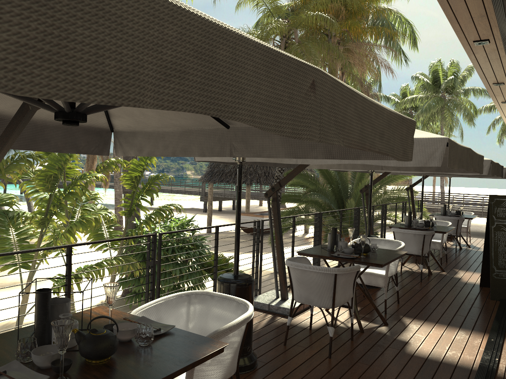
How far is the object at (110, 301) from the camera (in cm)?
220.8
